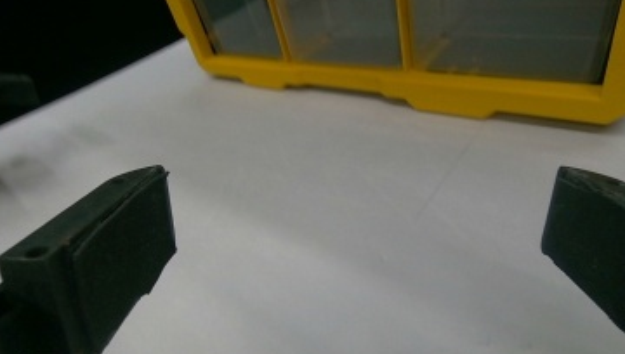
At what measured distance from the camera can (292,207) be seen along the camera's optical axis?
0.226 m

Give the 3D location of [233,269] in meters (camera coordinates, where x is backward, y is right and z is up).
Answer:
(-0.197, -0.040, -0.048)

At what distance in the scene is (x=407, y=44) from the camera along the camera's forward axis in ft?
0.849

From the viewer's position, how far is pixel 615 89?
188 mm

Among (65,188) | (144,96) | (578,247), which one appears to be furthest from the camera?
(144,96)

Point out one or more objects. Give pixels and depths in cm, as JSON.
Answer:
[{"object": "organiser", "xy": [445, 91], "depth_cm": 25.0}]

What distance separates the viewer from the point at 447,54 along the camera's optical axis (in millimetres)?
247

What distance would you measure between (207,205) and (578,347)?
0.203m

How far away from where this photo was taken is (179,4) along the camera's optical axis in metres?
0.383

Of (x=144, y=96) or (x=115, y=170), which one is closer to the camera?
(x=115, y=170)

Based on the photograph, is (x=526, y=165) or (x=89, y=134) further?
(x=89, y=134)

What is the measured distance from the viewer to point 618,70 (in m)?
0.183

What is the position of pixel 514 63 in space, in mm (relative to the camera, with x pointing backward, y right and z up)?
(-223, 124, 69)

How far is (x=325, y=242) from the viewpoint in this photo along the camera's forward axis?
0.197 m

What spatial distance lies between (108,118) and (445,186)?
1.193ft

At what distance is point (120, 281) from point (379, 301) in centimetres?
11.8

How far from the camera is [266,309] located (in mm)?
173

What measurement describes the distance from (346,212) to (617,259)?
0.480 ft
